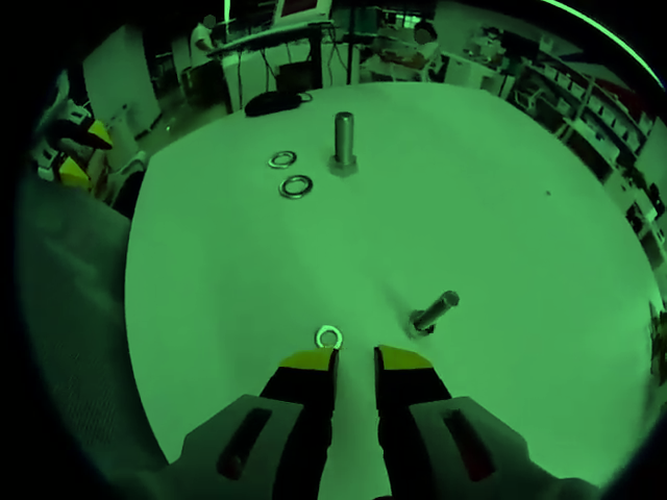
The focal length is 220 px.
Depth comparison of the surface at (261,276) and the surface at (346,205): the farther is the surface at (346,205).
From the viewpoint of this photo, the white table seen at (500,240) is 19 centimetres away.
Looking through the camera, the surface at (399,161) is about 25 centimetres away.
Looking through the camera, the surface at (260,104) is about 32 centimetres away.
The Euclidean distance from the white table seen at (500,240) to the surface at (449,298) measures 15 centimetres.
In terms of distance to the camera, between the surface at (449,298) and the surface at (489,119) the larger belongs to the surface at (489,119).
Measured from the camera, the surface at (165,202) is 21 centimetres away.
